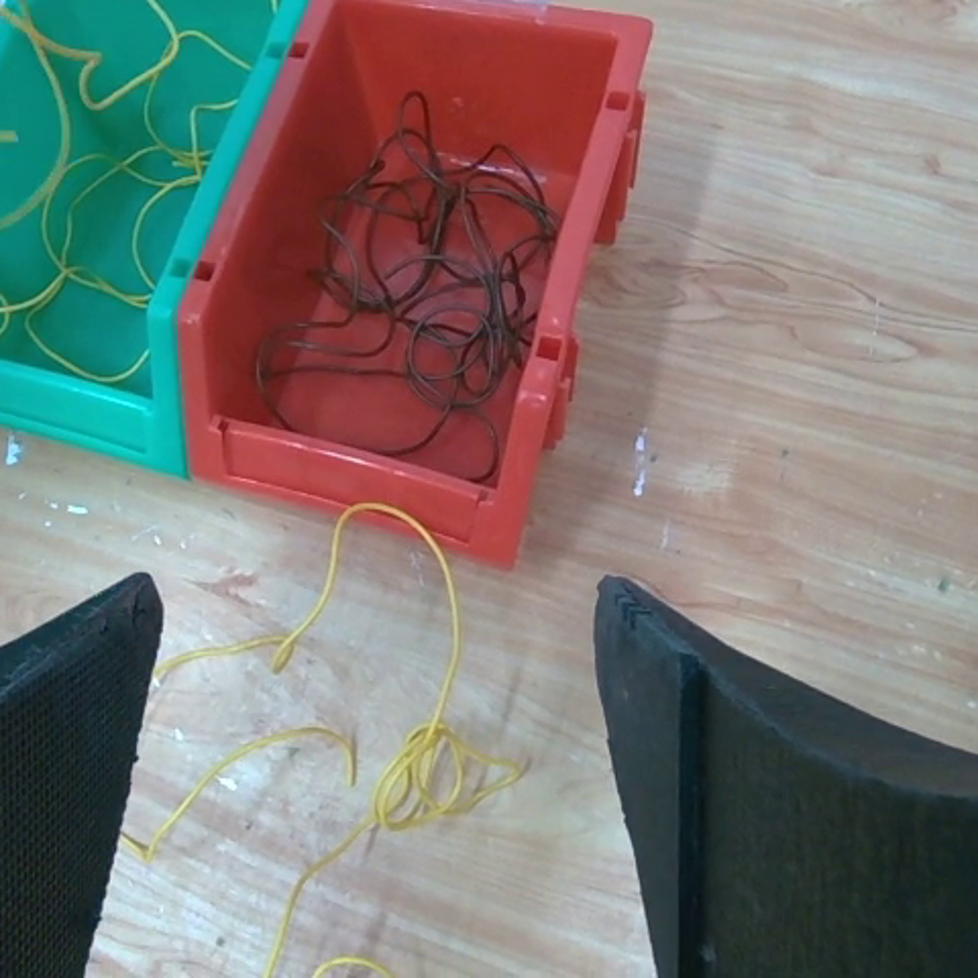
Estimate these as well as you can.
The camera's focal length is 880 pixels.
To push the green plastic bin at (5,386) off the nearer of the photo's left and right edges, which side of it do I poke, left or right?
Right.
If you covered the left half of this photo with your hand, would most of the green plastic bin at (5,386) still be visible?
No.
